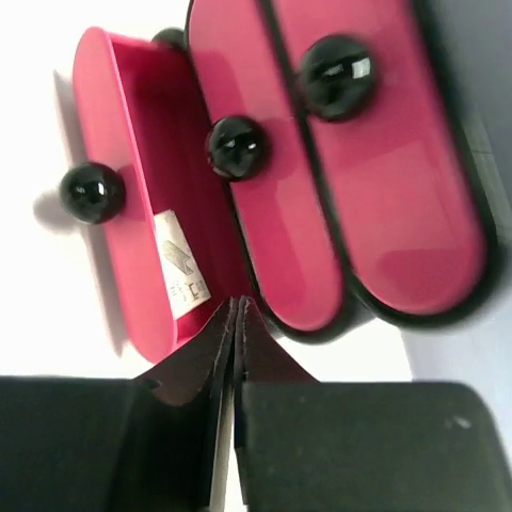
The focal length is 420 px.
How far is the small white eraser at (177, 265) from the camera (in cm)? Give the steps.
Actual size ≈ 5.8 cm
Endpoints: (160, 212), (192, 309)
Apparent size = √((192 − 160)² + (309 − 212)²) = 102 px
Depth = focal length × actual size ÷ apparent size = 420 × 5.8 ÷ 102 = 23.9 cm
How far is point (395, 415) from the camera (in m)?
0.03
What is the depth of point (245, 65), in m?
0.20
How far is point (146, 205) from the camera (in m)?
0.20
